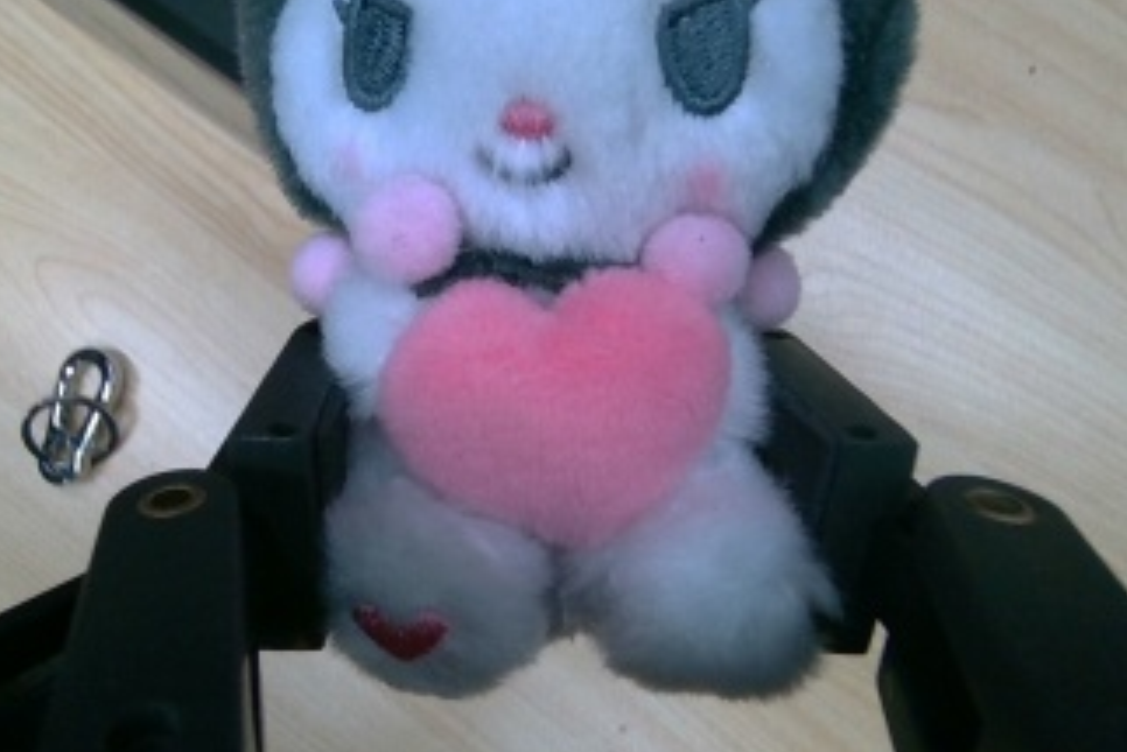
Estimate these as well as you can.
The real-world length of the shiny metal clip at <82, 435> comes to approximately 4.4 cm.
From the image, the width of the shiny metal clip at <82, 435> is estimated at 2.5 cm.
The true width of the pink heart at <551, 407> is 2.5 cm.
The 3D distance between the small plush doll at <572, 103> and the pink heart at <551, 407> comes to 2.4 cm.
